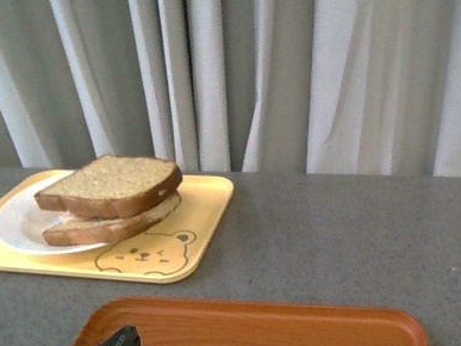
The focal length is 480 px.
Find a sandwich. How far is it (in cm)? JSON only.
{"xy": [113, 198], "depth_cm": 49.9}
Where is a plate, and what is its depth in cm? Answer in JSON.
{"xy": [18, 226], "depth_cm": 56.5}
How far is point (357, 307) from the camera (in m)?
0.462
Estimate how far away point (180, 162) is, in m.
0.701
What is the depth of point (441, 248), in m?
0.545
